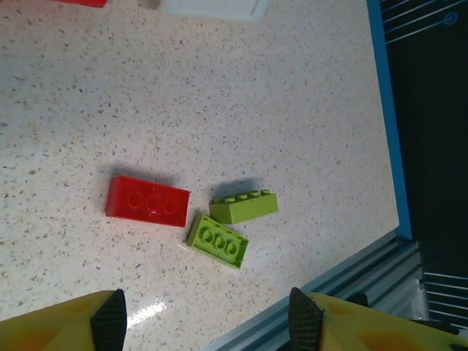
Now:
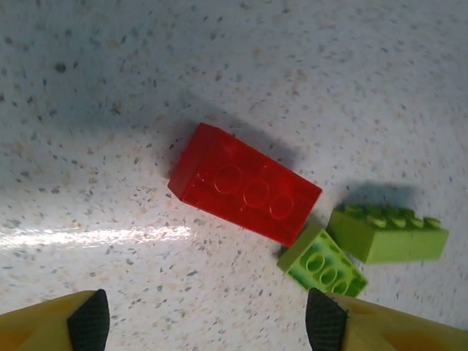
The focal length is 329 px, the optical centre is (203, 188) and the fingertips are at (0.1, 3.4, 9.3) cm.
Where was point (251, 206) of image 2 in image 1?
[153, 211]
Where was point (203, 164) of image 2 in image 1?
[119, 196]
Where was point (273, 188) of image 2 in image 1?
[162, 197]
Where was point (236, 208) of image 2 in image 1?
[146, 214]
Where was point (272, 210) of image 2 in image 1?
[166, 210]
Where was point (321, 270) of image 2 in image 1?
[214, 240]
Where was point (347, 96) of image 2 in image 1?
[188, 141]
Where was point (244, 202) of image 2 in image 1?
[149, 209]
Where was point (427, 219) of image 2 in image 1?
[262, 191]
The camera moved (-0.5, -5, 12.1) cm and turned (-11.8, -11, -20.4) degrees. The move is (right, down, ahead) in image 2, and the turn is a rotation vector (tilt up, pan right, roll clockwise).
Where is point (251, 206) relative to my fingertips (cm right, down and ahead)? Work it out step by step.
Match in image 1: (153, 211)
Lens distortion: small
Corrected for the turn = (153, 211) rotated by (11.8, 11, 20.4) degrees = (222, 137)
Disparity in y = 137 − 206 = -69 px
Pixels from centre = 137 − 188 = -51 px
Depth = (focal length × move down − pixels from centre × move ahead) / disparity = (329 × (-5) − (-51) × 12.1) / (-69) = (-1645 − (-617.1)) / (-69) = -1027.9 / (-69) = 14.9 cm
Right of the camera = (x − centre x) × depth / focal length = (251 − 203) × 14.9 / 329 = 2.2 cm
Down from the camera = (y − centre y) × depth / focal length = (206 − 188) × 14.9 / 329 = 0.8 cm
From the fingertips = (right, down, depth) − fingertips = (2.2, 0.8, 14.9) − (0.1, 3.4, 9.3) = (2.1, -2.6, 5.6) cm
Between the fingers? no
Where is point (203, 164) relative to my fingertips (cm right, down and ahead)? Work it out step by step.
Match in image 1: (119, 196)
Lens distortion: small
Corrected for the turn = (119, 196) rotated by (11.8, 11, 20.4) degrees = (196, 111)
Disparity in y = 111 − 164 = -53 px
Pixels from centre = 111 − 188 = -77 px
Depth = (focal length × move down − pixels from centre × move ahead) / disparity = (329 × (-5) − (-77) × 12.1) / (-53) = (-1645 − (-931.7)) / (-53) = -713.3 / (-53) = 13.5 cm
Right of the camera = (x − centre x) × depth / focal length = (203 − 203) × 13.5 / 329 = 0.0 cm
Down from the camera = (y − centre y) × depth / focal length = (164 − 188) × 13.5 / 329 = -1.0 cm
From the fingertips = (right, down, depth) − fingertips = (0.0, -1.0, 13.5) − (0.1, 3.4, 9.3) = (-0.1, -4.4, 4.2) cm
Between the fingers? no
